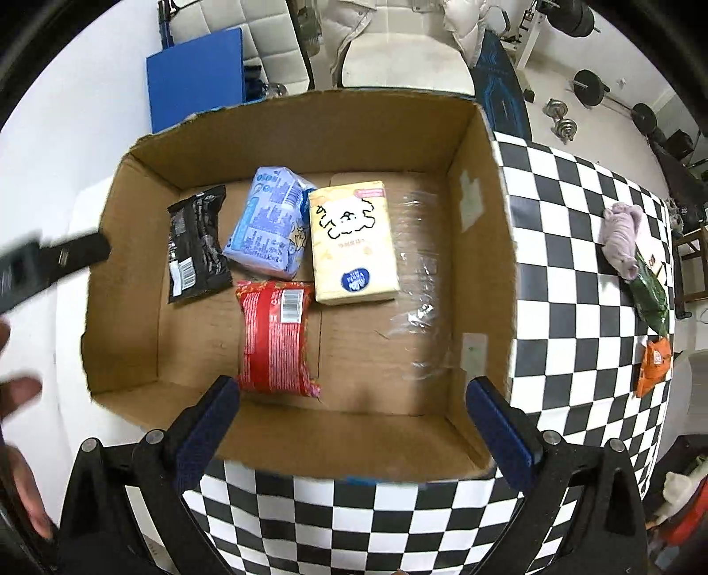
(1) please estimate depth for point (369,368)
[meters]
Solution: 0.237
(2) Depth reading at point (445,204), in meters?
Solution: 0.246
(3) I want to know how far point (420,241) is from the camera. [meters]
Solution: 0.245
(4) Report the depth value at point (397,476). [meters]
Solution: 0.128
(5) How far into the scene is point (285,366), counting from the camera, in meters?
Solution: 0.214
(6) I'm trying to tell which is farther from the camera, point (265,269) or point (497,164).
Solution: point (265,269)
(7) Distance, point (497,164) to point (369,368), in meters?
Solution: 0.191
